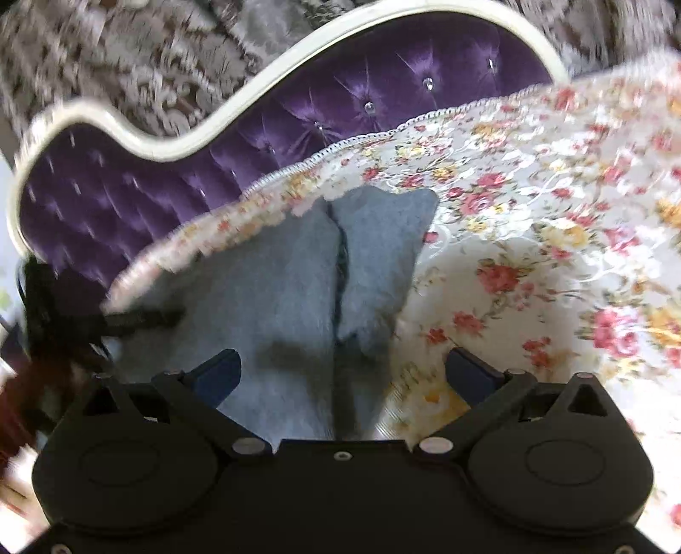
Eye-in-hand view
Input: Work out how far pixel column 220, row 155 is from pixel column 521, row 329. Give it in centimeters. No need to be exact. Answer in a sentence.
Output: Going straight from pixel column 220, row 155 to pixel column 521, row 329 covers 57 cm.
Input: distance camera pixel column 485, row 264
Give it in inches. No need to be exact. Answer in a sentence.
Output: From the lens, pixel column 485, row 264 is about 7 in away.
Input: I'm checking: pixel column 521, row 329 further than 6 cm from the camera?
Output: Yes.
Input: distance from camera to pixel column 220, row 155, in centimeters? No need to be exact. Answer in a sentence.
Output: From the lens, pixel column 220, row 155 is about 54 cm away.
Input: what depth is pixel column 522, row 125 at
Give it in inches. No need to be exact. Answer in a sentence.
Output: Seen from the camera, pixel column 522, row 125 lies at a depth of 10 in.
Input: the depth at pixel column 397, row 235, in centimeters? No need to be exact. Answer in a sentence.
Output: Pixel column 397, row 235 is at a depth of 21 cm.
